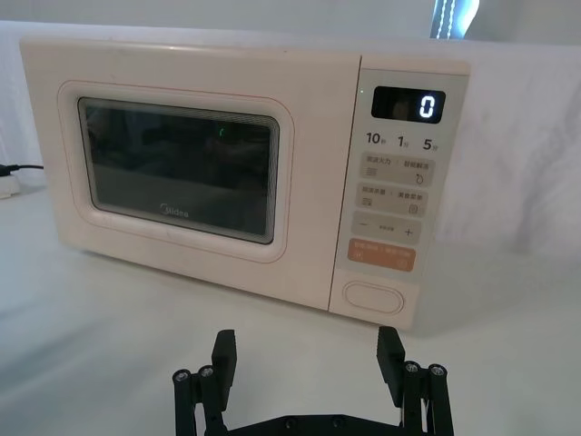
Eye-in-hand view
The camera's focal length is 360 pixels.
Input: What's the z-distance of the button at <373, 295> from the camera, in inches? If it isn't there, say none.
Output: 13.3 inches
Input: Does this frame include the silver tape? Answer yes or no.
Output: No
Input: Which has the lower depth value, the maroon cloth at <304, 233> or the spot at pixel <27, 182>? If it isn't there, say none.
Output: none
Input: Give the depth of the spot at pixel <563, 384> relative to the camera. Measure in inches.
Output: 12.2 inches
